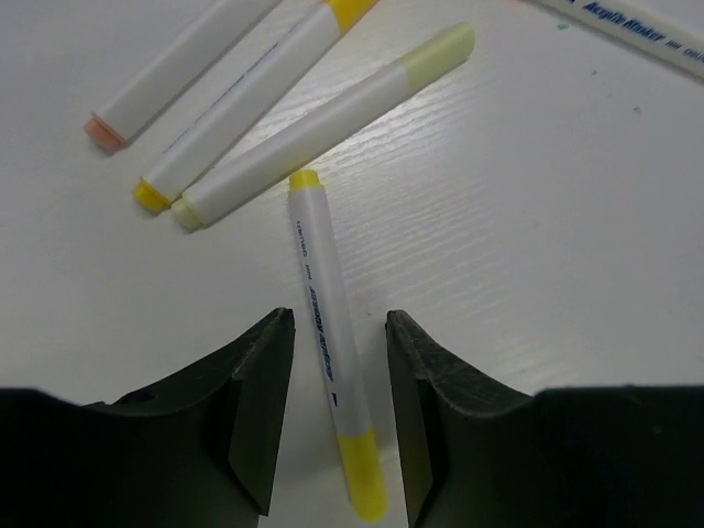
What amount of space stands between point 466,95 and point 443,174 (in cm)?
3.2

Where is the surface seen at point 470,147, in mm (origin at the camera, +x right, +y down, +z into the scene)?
(43, -45, 160)

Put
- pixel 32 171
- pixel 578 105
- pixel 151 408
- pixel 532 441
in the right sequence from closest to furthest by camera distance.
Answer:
pixel 532 441, pixel 151 408, pixel 32 171, pixel 578 105

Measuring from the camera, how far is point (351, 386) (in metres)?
0.150

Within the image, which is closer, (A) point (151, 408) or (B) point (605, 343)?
(A) point (151, 408)

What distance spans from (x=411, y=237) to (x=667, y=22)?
0.434 ft

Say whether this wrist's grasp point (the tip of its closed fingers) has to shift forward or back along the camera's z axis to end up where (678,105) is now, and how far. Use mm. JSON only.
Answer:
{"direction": "forward", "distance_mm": 20}

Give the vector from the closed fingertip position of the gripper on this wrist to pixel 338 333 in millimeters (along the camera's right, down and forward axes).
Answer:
(0, 6, 0)

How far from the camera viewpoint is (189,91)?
15.0 cm

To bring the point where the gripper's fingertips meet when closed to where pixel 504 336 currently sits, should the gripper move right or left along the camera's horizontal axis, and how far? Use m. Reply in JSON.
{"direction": "right", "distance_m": 0.061}

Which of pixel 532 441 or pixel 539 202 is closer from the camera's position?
pixel 532 441

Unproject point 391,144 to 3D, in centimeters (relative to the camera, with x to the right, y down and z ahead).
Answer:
(1.3, -4.6, 15.7)

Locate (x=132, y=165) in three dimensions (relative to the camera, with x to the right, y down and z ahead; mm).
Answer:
(-77, -36, 147)

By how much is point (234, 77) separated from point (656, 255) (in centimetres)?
17.3

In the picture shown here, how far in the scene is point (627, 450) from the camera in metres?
0.031

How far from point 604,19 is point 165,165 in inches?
6.81

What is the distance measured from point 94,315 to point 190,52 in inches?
3.76

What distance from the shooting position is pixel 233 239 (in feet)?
0.492

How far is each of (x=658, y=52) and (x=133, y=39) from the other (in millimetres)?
198

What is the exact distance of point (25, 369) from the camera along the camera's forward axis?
142 millimetres

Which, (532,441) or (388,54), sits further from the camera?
(388,54)

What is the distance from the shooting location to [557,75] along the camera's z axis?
0.164m

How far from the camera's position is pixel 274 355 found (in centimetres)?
11.6

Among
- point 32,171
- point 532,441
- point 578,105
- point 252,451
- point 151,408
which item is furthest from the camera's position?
point 578,105

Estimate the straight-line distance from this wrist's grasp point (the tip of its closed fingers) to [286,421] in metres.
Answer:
0.041

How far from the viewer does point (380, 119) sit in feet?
0.512

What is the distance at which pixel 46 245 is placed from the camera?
14.4 cm
